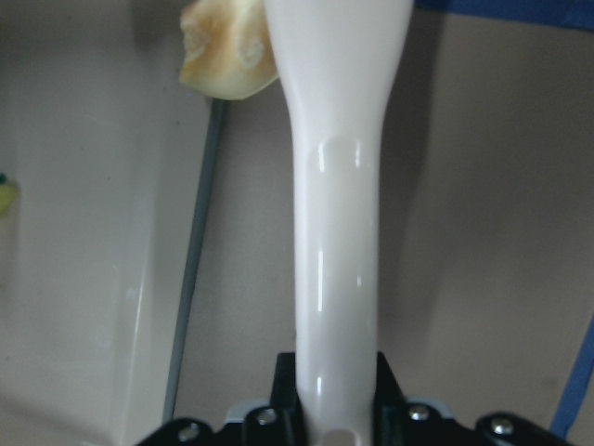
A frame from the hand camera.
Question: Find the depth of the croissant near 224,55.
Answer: 149 mm

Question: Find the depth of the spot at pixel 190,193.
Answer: 181 mm

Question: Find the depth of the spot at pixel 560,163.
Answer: 164 mm

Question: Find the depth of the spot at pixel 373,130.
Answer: 109 mm

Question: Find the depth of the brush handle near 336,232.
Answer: 111 mm

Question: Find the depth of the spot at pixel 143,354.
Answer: 205 mm

